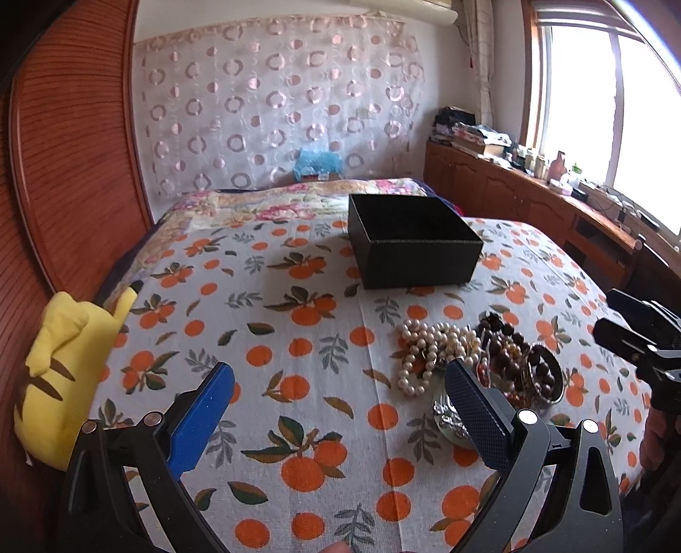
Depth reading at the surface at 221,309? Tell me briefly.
The surface at 221,309 lies at roughly 23.9 centimeters from the camera.
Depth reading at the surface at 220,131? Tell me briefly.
The surface at 220,131 lies at roughly 155.9 centimeters from the camera.
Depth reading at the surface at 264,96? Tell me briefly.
The surface at 264,96 lies at roughly 148.7 centimeters from the camera.
